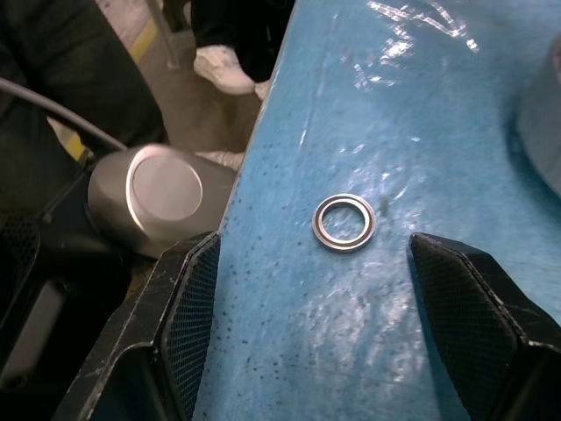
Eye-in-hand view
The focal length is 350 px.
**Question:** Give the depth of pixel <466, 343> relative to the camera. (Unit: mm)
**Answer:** 73 millimeters

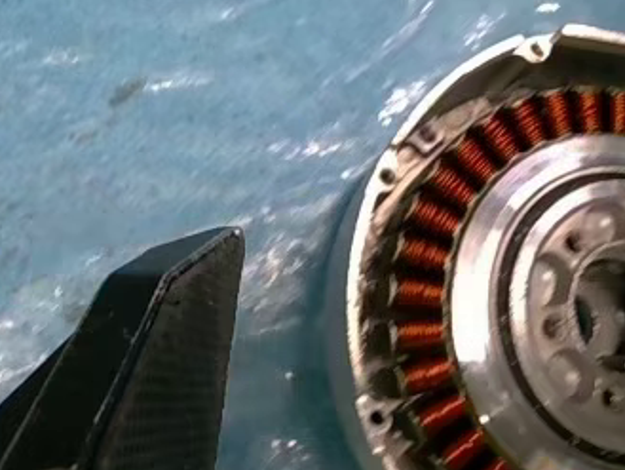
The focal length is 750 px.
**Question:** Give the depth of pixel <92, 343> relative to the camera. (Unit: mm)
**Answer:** 73 millimeters

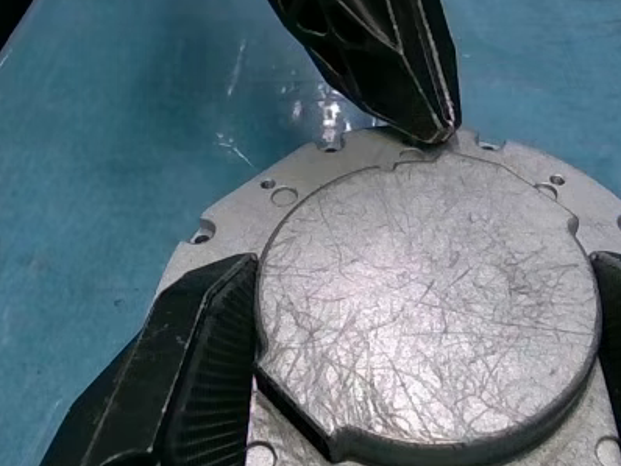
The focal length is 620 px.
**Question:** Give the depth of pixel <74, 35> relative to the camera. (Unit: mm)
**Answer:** 230 millimeters

